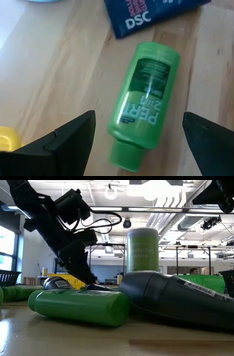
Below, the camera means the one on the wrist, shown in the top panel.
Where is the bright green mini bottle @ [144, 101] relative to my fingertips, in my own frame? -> right 4 mm / up 9 mm / forward 12 mm
